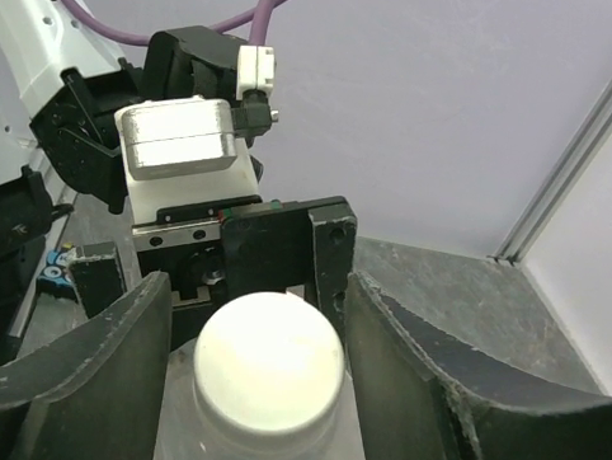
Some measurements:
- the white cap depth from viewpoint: 13.8 centimetres
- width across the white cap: 3.7 centimetres
